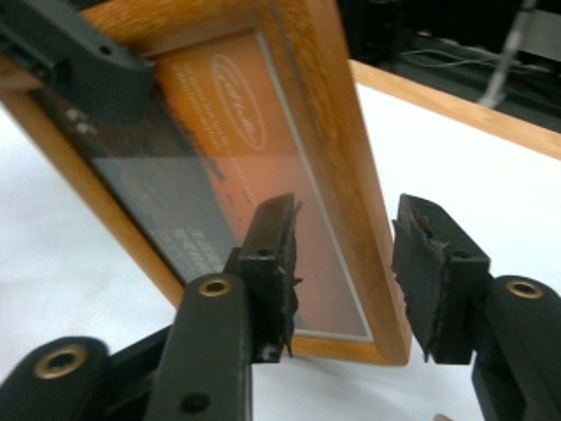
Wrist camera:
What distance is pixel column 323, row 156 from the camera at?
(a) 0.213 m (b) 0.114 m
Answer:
b
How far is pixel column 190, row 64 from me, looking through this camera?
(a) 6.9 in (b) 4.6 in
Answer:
b
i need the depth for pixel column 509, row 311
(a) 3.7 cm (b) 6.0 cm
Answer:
b
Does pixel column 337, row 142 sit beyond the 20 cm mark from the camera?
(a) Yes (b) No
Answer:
b
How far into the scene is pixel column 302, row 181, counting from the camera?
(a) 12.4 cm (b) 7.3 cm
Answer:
a
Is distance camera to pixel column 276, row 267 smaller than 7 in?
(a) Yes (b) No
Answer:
a
